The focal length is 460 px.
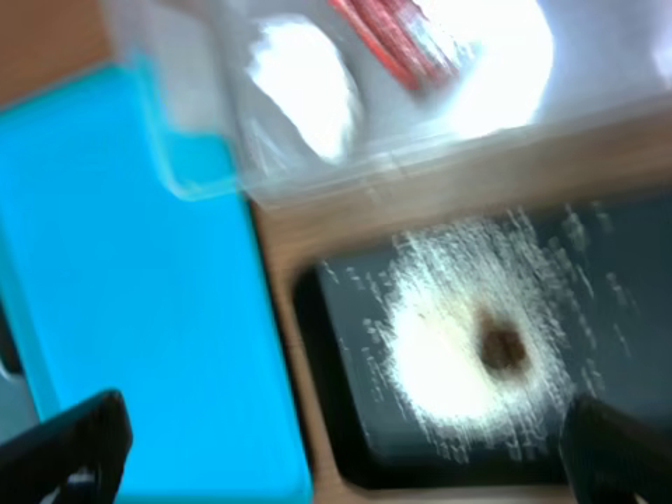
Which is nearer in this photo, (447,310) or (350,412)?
(447,310)

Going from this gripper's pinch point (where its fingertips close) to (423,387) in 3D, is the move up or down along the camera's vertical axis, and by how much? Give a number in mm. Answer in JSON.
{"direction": "down", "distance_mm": 68}

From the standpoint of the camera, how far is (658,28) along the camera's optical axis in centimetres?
25.5

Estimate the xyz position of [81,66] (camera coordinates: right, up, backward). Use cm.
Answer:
(-22.6, 16.5, -40.4)

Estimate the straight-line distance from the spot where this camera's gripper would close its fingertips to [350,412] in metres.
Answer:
0.288

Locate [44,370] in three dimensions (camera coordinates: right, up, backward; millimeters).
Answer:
(-309, -125, -482)

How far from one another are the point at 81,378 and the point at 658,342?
1.669 feet

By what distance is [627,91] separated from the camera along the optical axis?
10.47 inches

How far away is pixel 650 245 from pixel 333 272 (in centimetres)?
21.3

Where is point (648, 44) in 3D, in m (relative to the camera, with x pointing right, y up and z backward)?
(0.182, 0.121, -0.258)

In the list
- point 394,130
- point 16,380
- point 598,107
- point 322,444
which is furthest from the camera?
point 16,380

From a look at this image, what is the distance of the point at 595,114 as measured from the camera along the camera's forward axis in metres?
0.276

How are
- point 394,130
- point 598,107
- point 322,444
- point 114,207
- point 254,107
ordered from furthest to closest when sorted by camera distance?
point 114,207 > point 322,444 > point 254,107 > point 394,130 > point 598,107

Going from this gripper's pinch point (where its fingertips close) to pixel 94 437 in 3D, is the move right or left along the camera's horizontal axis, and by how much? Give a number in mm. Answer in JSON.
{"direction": "left", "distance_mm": 46}

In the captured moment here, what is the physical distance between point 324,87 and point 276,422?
28.0 centimetres

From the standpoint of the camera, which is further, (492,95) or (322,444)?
(322,444)

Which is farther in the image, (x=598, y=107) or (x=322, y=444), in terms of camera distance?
(x=322, y=444)

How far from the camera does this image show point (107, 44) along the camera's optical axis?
39.1 centimetres

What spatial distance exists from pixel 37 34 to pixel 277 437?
42.6 cm

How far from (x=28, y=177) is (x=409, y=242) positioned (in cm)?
37.8

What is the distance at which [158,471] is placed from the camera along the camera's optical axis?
457 mm

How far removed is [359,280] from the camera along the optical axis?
1.141 ft

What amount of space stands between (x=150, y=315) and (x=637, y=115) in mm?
413

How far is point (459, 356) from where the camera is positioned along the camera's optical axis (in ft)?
1.081

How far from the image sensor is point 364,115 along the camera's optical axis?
1.053ft

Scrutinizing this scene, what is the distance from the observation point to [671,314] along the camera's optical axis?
0.921 feet

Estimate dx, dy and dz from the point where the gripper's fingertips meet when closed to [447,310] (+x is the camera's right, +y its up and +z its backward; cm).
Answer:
(7.9, -0.7, -23.2)
